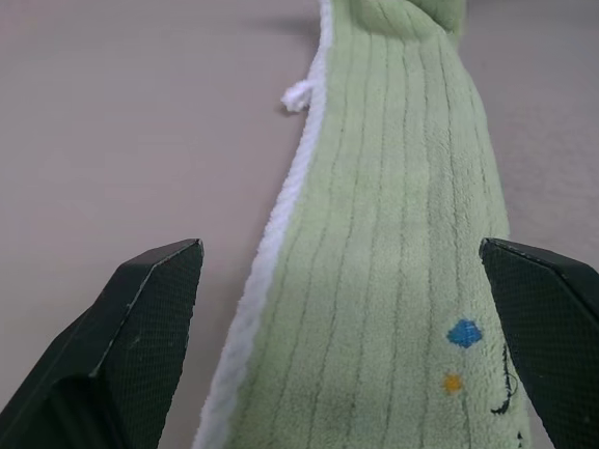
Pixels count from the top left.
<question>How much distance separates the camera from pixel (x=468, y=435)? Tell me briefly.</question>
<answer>The camera is 4.9 inches from pixel (x=468, y=435).</answer>
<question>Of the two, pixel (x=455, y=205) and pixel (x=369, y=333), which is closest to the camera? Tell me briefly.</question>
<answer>Pixel (x=369, y=333), it seems.</answer>
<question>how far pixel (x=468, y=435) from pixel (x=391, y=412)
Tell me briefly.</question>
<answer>Around 0.9 inches.</answer>
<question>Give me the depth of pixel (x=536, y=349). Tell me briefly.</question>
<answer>Around 3.1 inches.</answer>
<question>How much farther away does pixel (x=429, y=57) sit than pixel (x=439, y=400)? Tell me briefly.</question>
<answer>by 5.0 inches</answer>
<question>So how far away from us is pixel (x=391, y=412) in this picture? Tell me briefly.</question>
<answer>It's 5.1 inches away.</answer>
